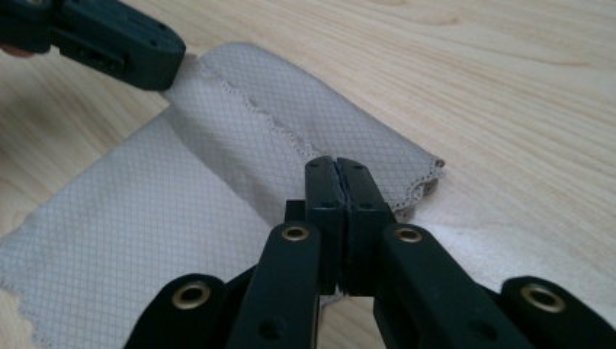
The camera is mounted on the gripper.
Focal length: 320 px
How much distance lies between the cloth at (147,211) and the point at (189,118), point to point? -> 0.044 m
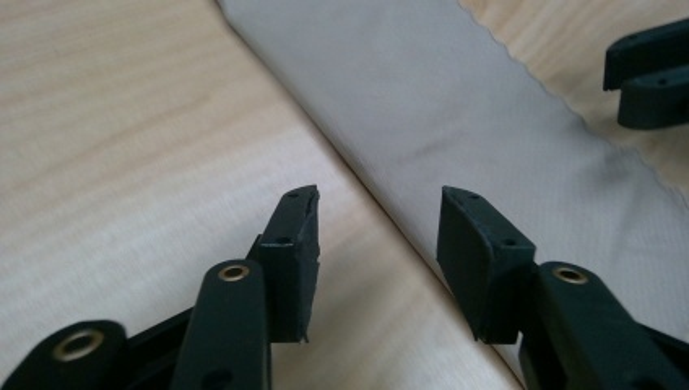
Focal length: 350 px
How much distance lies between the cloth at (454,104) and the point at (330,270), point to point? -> 0.101 m
